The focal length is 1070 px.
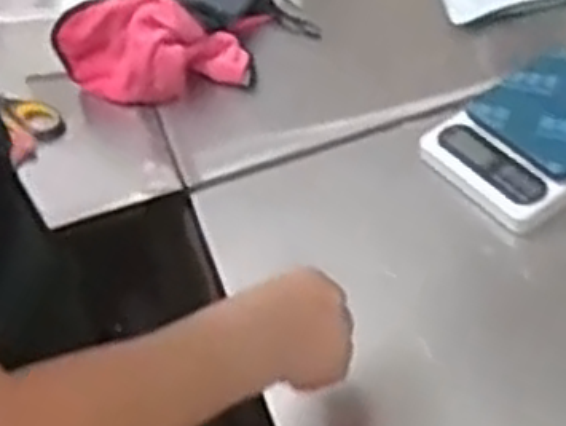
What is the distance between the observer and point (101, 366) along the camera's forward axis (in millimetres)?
556

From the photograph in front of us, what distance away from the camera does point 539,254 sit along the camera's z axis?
0.828m

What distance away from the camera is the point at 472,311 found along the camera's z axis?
81.2 centimetres

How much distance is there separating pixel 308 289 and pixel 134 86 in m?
0.379

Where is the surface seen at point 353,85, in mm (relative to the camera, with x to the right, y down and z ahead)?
(67, -120, 1015)

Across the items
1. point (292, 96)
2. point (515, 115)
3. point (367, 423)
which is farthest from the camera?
point (292, 96)

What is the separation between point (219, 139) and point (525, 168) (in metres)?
0.279

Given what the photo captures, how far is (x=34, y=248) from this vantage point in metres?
0.600

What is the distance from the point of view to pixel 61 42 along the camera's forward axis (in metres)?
1.011

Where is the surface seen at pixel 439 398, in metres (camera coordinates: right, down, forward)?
(0.116, 0.138, 0.783)

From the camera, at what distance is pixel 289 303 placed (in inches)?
26.63

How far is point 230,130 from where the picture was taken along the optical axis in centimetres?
98.1

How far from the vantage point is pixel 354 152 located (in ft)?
3.084

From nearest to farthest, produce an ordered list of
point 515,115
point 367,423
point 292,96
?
point 367,423
point 515,115
point 292,96

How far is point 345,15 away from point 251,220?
0.307 meters

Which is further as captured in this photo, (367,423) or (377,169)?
(377,169)

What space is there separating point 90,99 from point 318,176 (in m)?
0.248

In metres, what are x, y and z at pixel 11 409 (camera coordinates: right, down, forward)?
(-0.123, 0.091, 0.506)

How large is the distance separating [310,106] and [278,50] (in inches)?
3.55

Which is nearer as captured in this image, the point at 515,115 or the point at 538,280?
the point at 538,280

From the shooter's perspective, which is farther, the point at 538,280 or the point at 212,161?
the point at 212,161

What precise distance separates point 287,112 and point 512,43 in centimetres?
25.7

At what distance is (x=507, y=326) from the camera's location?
2.610ft
